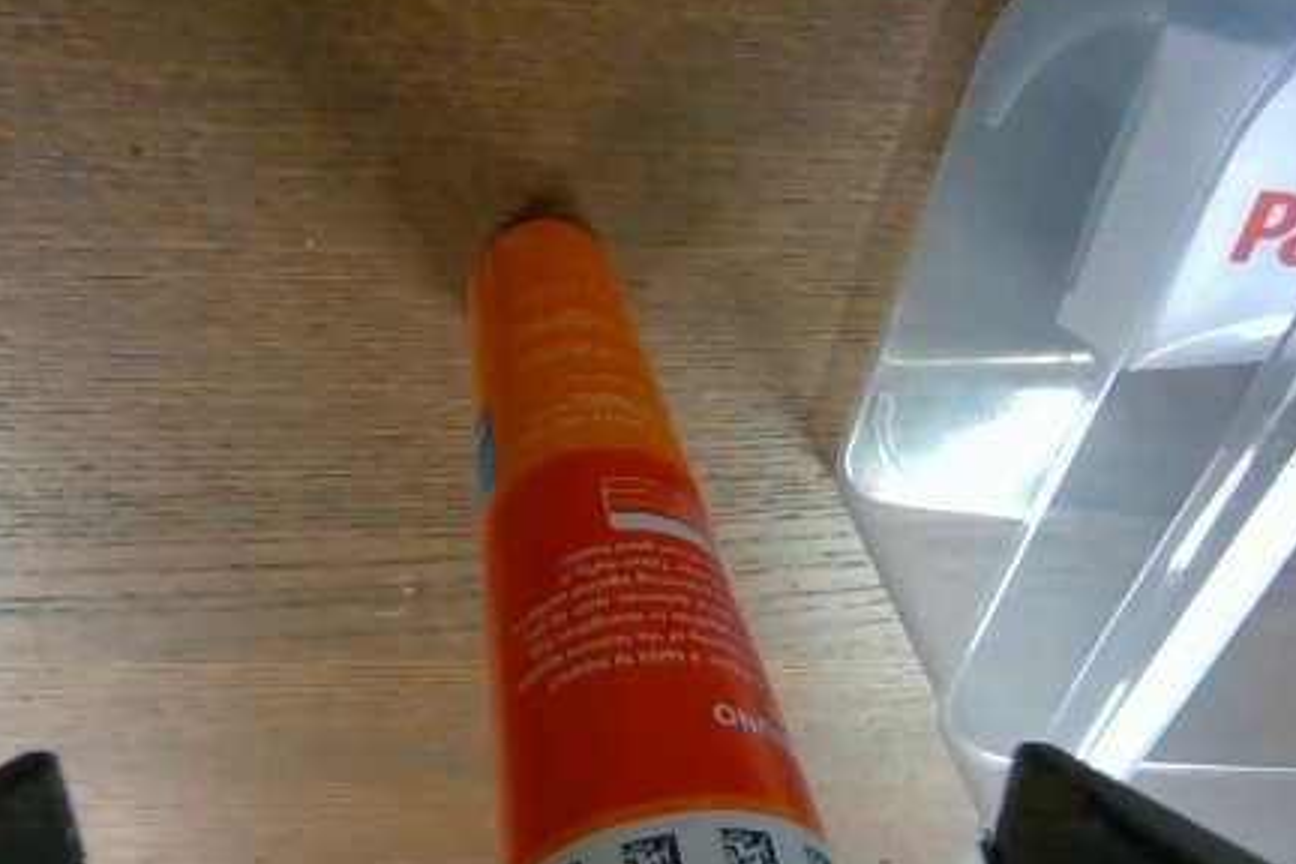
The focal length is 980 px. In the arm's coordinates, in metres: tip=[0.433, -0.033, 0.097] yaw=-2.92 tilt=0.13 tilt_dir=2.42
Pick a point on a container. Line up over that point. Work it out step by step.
Container: at (1198, 295)
Spot straight below the gripper: (499, 331)
Offset right in the picture ≈ 0.108 m
Offset up in the picture ≈ 0.022 m
Picture right, in the arm's axes = (cos(yaw), sin(yaw)) = (cos(-2.92), sin(-2.92)) = (-0.976, -0.220)
Picture up, in the arm's axes = (-sin(yaw), cos(yaw)) = (0.220, -0.976)
Move = offset right * picture right + offset up * picture up = 0.108 * (-0.976, -0.220) + 0.022 * (0.220, -0.976) = (-0.101, -0.045) m
New position = tip + move = (0.433, -0.033) + (-0.101, -0.045) = (0.332, -0.078) m
Distance to move = sqrt((-0.101)^2 + (-0.045)^2) = 0.111 m
Lined up before moving (within 0.02 m)? 0.111 >= 0.02, so no
